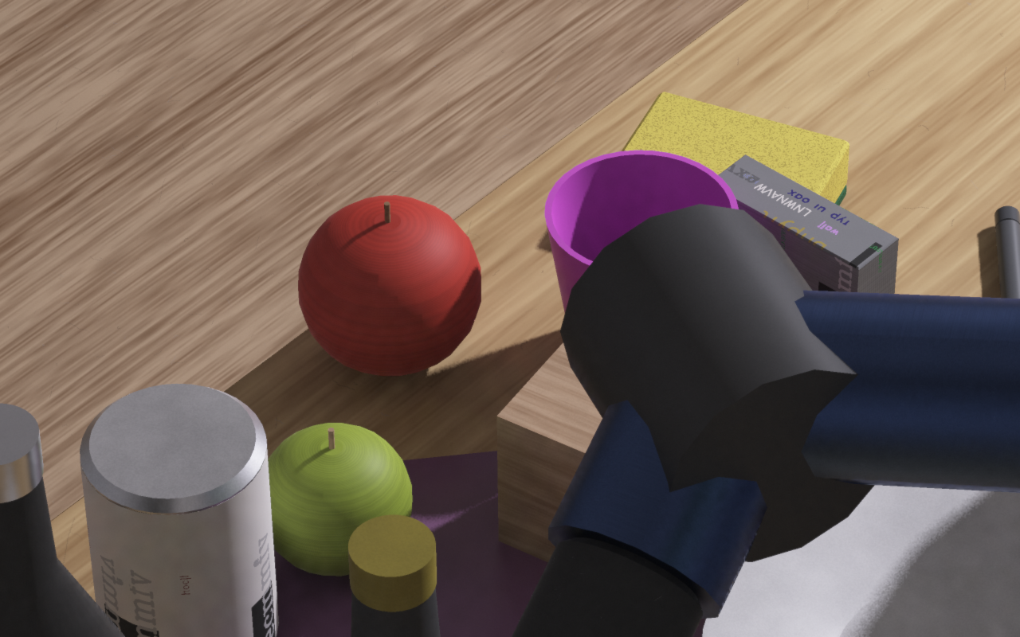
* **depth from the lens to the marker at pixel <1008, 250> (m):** 1.82
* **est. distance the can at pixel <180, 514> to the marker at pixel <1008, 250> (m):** 0.45
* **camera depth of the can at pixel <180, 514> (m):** 1.56
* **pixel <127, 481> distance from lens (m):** 1.56
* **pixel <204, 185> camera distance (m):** 3.02
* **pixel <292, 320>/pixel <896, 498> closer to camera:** pixel <896, 498>
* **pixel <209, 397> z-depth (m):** 1.60
